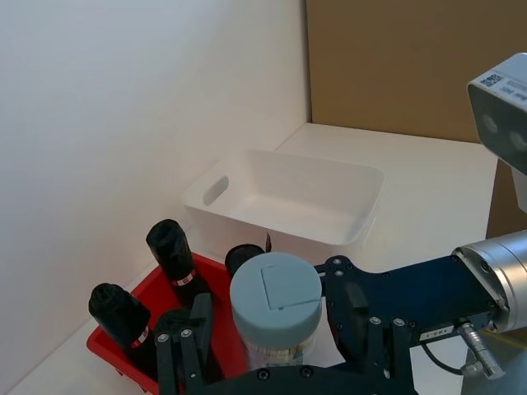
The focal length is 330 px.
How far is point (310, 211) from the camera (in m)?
0.63
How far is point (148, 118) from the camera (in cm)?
51.6
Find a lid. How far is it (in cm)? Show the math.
Pixel: (277, 287)
Edges: (276, 253), (276, 347)
Apparent size = 347 - 253 = 94 px
Real size ~ 4.7 cm
Distance from the camera = focal length * real size / apparent size = 330 * 4.7 / 94 = 16.5 cm
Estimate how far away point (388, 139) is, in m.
0.85
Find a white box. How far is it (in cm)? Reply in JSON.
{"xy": [314, 203], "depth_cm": 62.9}
